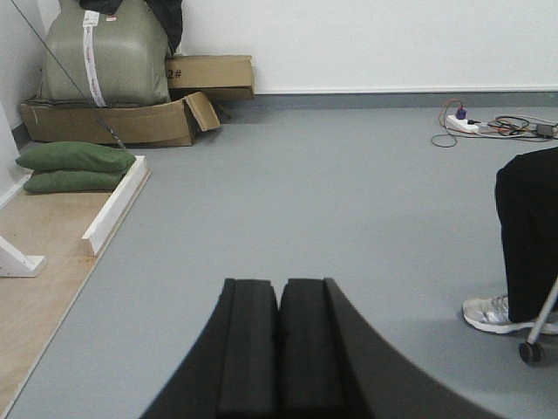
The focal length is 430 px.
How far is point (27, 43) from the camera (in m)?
2.487
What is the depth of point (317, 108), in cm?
283.4
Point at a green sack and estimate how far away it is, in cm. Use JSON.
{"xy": [63, 154], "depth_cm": 189.8}
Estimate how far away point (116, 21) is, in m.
2.220
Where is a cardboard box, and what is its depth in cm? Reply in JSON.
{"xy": [223, 78], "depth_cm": 245.6}
